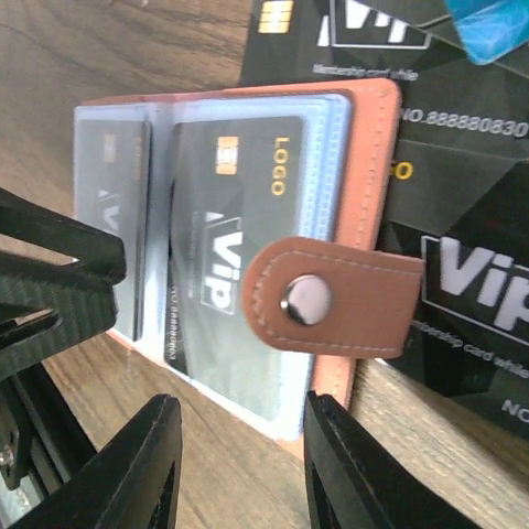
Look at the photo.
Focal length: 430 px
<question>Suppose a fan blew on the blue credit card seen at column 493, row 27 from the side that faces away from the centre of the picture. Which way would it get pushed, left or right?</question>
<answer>Left.</answer>
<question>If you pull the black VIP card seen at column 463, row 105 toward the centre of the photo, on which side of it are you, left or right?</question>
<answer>Left.</answer>
